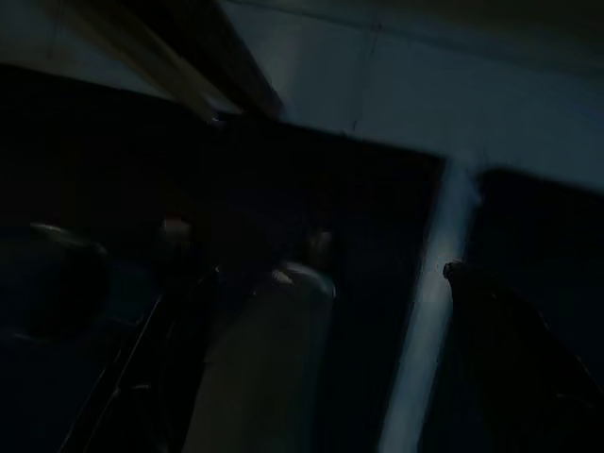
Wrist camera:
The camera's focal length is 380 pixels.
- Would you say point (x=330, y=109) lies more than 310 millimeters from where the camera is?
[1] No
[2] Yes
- 2
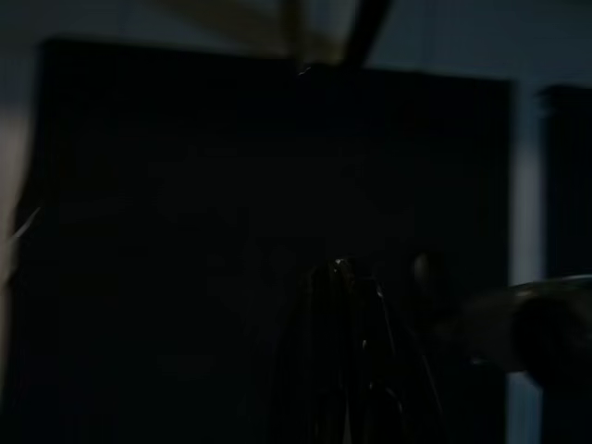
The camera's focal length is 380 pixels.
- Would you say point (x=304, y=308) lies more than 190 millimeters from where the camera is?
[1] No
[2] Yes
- 1
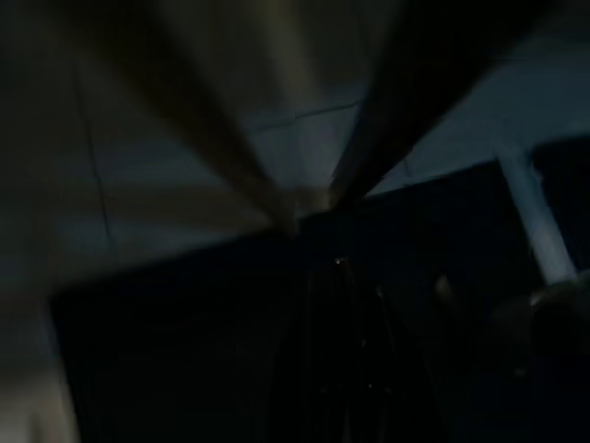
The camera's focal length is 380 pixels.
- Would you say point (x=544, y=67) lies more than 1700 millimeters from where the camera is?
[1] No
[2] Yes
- 1
